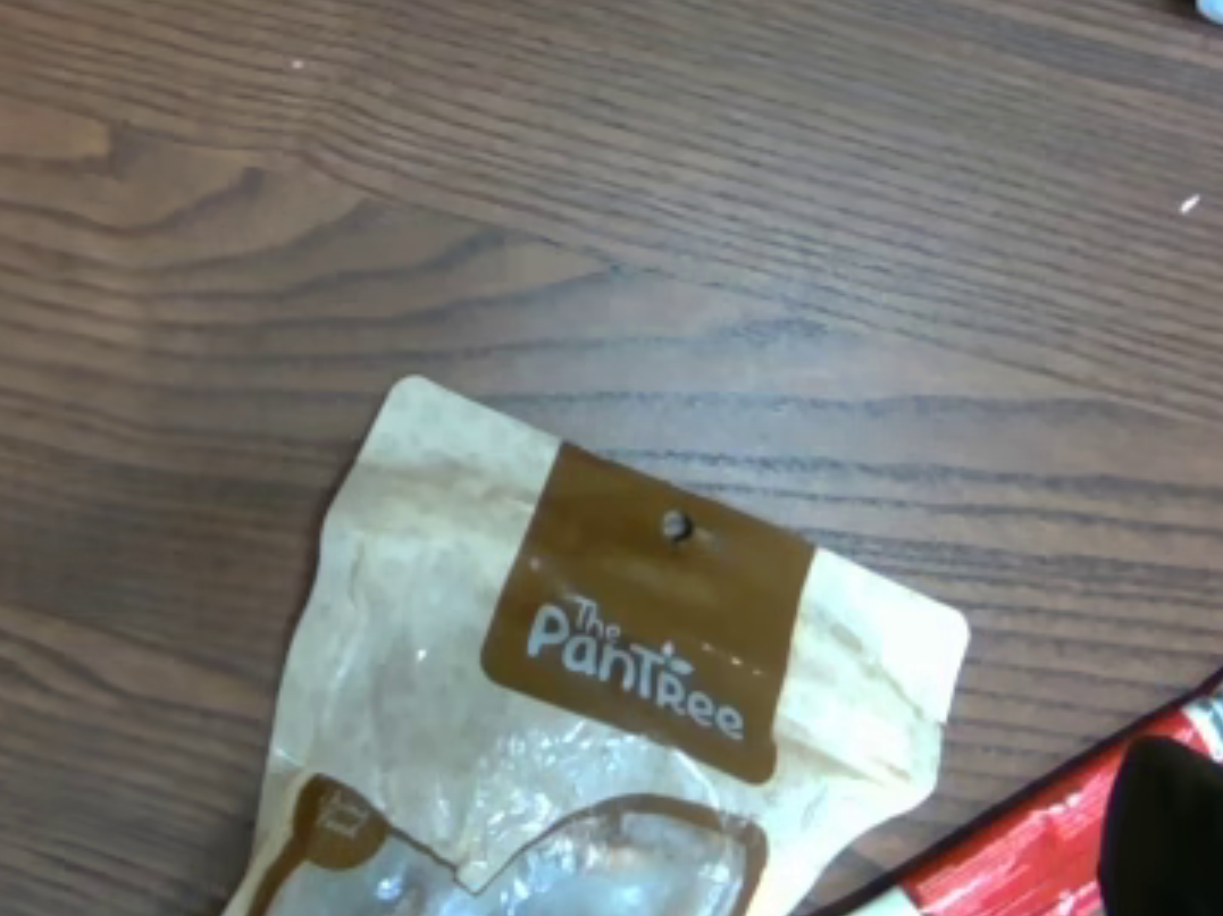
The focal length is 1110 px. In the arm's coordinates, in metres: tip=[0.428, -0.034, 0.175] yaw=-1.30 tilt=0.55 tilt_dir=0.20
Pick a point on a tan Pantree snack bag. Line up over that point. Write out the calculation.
Tan Pantree snack bag: at (618, 692)
Going straight down, the gripper lands at: (469, 619)
Offset right in the image ≈ 0.033 m
Offset up in the image ≈ -0.015 m
Image right, in the arm's axes = (cos(yaw), sin(yaw)) = (cos(-1.30), sin(-1.30)) = (0.267, -0.964)
Image up, in the arm's axes = (-sin(yaw), cos(yaw)) = (0.964, 0.267)
Move = offset right × image right + offset up × image up = 0.033 × (0.267, -0.964) + (-0.015) × (0.964, 0.267) = (-0.006, -0.036) m
New position = tip + move = (0.428, -0.034) + (-0.006, -0.036) = (0.422, -0.070) m
Distance to move = √((-0.006)² + (-0.036)²) = 0.036 m
Lined up before moving (within 0.02 m)? 0.036 ≥ 0.02, so no
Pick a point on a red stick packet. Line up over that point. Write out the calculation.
Red stick packet: at (989, 897)
Going straight down, the gripper lands at: (469, 619)
Offset right in the image ≈ 0.128 m
Offset up in the image ≈ -0.068 m
Image right, in the arm's axes = (cos(yaw), sin(yaw)) = (cos(-1.30), sin(-1.30)) = (0.267, -0.964)
Image up, in the arm's axes = (-sin(yaw), cos(yaw)) = (0.964, 0.267)
Move = offset right × image right + offset up × image up = 0.128 × (0.267, -0.964) + (-0.068) × (0.964, 0.267) = (-0.031, -0.142) m
New position = tip + move = (0.428, -0.034) + (-0.031, -0.142) = (0.397, -0.176) m
Distance to move = √((-0.031)² + (-0.142)²) = 0.145 m
Lined up before moving (within 0.02 m)? 0.145 ≥ 0.02, so no
